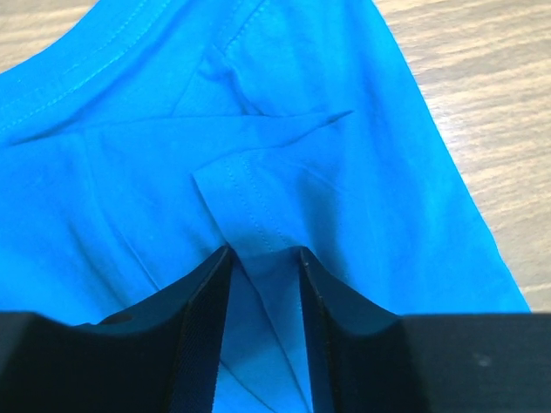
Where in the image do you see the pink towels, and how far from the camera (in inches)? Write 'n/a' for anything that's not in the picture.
n/a

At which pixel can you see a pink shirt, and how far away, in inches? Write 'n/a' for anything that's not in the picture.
n/a

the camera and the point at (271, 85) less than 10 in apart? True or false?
True

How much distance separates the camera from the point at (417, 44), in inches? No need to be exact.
That's 6 in.

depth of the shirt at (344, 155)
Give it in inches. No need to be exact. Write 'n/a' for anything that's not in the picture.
Looks like 6 in.

